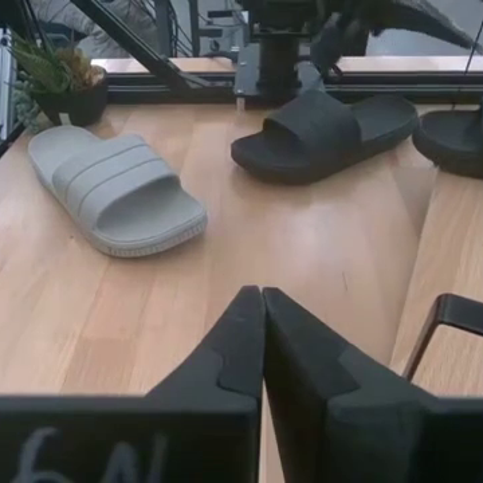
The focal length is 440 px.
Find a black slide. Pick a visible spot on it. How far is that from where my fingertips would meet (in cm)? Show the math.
Where the fingertips would meet: pixel (265, 316), depth ≈ 10.9 cm
Black slide: pixel (321, 134), depth ≈ 45.7 cm
Ahead = object depth − fingertip depth = 45.7 − 10.9 = 34.8 cm
Right of the fingertips ≈ 9.2 cm
Down from the fingertips ≈ -13.1 cm
Straight-line distance = √(ahead² + right² + down²) = √(34.8² + 9.2² + (-13.1)²) = 38.3 cm
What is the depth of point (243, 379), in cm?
6.2
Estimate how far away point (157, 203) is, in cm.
40.8
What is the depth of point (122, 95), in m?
0.639
